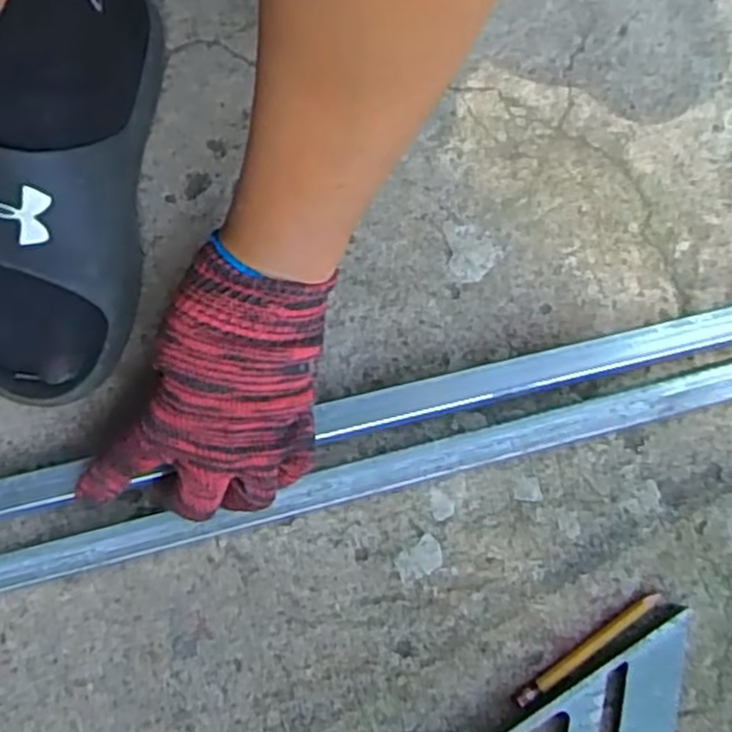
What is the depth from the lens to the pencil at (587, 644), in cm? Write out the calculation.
Edge pixels: (516, 703), (659, 592)
Real span across the view ≈ 9.8 cm
Span in the image = √((659 − 516)² + (703 − 592)²) = 181 px
Focal length ≈ 770 px
Depth = focal length × real span / span in the image = 770 × 9.8 / 181 = 41.7 cm
